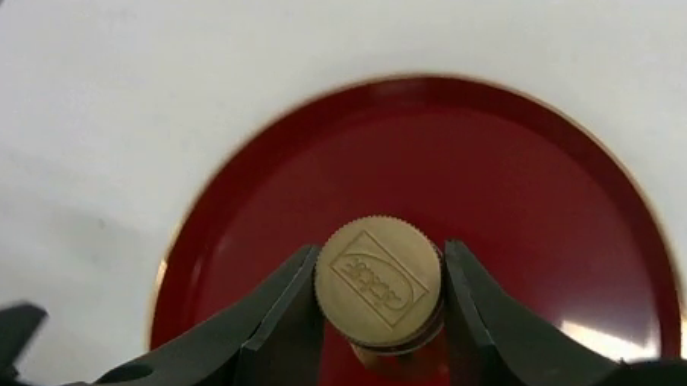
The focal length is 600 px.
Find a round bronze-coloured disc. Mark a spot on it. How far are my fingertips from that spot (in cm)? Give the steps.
Where the fingertips would meet: pixel (383, 257), depth ≈ 14.9 cm
Round bronze-coloured disc: pixel (379, 269), depth ≈ 11.4 cm
Ahead = object depth - fingertip depth = 11.4 - 14.9 = -3.5 cm
Right of the fingertips ≈ 0.0 cm
Down from the fingertips ≈ -0.2 cm
Distance = √(ahead² + right² + down²) = √((-3.5)² + 0.0² + (-0.2)²) = 3.5 cm
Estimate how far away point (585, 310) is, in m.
0.332
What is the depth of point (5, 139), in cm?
45.6
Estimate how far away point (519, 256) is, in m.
0.351
